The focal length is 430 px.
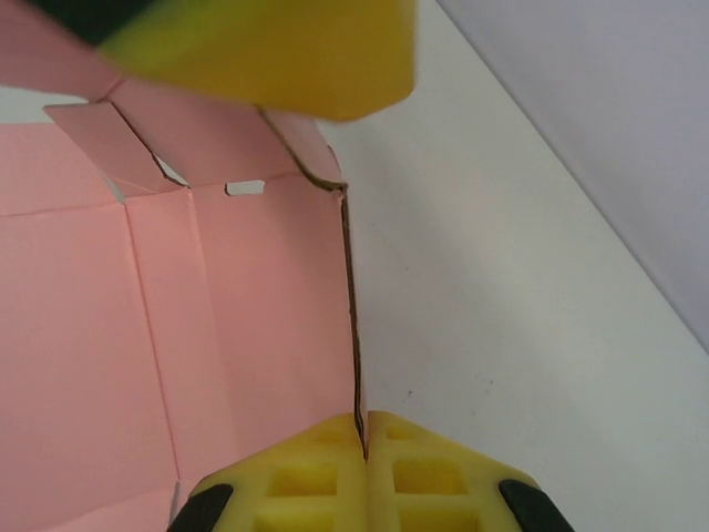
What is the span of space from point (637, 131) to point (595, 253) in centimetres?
12.6

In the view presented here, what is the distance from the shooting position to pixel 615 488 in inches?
13.51

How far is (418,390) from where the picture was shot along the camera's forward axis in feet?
1.00

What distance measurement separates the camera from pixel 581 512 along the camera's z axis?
322 millimetres

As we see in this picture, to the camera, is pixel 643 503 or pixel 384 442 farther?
pixel 643 503

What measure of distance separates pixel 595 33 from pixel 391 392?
39.0 cm

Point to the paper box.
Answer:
(133,333)

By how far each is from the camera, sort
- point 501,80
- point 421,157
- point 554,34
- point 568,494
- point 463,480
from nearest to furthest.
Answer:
point 463,480, point 568,494, point 421,157, point 554,34, point 501,80

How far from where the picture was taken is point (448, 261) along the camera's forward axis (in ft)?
1.17

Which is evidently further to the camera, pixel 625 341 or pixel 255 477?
pixel 625 341

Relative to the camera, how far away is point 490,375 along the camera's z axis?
333 millimetres

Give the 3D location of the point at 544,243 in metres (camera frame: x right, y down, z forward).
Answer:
(0.180, -0.021, 0.413)

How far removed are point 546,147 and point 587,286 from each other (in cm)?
15.9

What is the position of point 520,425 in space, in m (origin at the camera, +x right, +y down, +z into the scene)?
(0.124, 0.122, 0.328)

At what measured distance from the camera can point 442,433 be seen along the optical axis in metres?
0.30

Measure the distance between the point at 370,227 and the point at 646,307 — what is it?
0.31 meters

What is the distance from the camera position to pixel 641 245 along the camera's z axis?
0.47 metres

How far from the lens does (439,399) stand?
309 mm
